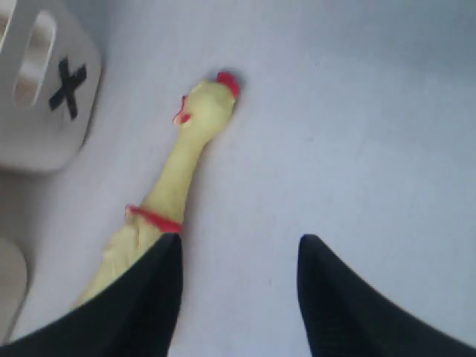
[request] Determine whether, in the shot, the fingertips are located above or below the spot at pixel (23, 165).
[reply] below
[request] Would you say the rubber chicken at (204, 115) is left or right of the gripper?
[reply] left
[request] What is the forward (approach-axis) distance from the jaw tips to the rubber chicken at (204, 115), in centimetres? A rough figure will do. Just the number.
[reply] 23
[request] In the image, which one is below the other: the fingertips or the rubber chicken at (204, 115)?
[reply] the fingertips
